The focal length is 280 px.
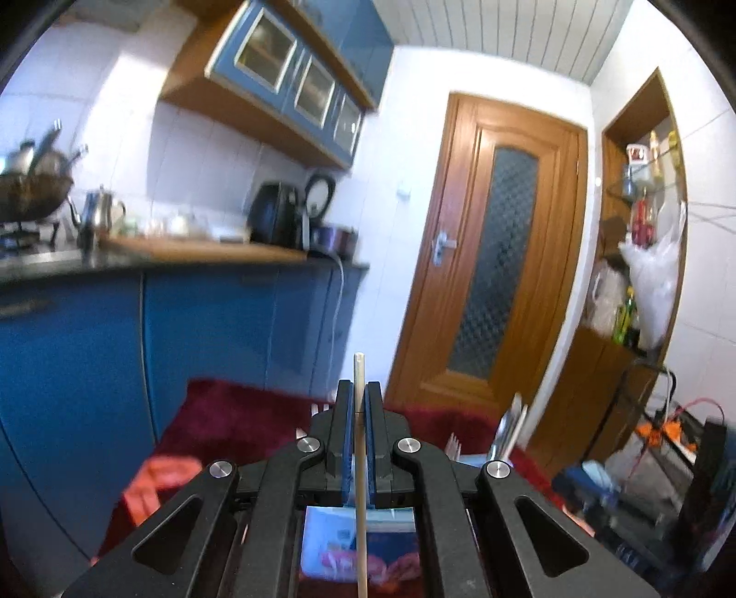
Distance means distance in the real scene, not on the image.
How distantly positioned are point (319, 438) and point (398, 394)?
1.583 meters

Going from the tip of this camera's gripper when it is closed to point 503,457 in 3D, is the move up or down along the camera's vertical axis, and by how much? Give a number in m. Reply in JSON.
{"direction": "down", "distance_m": 0.107}

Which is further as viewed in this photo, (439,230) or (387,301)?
(387,301)

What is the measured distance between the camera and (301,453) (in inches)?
2.96

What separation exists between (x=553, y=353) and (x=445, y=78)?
1.731 m

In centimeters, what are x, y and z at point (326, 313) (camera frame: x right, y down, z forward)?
(-15.8, -0.7, 128.4)

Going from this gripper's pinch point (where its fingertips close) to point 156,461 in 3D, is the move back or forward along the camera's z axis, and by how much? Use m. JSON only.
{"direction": "forward", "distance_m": 0.106}

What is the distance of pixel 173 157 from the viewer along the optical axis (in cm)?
76.8

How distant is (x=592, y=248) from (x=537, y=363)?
695 mm

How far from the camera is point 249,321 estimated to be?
2.575 feet

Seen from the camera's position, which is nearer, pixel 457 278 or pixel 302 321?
pixel 302 321

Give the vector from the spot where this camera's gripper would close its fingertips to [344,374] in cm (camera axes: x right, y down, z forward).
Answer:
(-10.4, 32.8, 158.5)

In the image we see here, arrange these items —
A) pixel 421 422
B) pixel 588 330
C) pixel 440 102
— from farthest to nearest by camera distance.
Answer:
pixel 440 102 → pixel 588 330 → pixel 421 422

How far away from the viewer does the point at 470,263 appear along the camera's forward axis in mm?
1369

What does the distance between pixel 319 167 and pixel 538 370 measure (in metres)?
1.713

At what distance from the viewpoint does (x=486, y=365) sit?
56.14 inches

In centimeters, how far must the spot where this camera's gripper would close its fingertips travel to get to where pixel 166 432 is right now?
32.8

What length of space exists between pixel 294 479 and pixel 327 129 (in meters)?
1.423

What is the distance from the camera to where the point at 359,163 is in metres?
1.493

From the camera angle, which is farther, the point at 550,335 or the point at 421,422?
the point at 550,335

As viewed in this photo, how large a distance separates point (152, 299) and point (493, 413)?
1631mm

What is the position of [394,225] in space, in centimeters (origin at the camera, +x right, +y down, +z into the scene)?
(18.0, -48.8, 148.9)

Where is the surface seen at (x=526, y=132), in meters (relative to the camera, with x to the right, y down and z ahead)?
(0.911, -1.014, 1.139)

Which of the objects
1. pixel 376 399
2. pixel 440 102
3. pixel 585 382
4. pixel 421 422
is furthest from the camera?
pixel 440 102

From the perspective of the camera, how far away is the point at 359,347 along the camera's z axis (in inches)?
65.26

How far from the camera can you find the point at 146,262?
408 mm

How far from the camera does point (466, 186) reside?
1308 millimetres
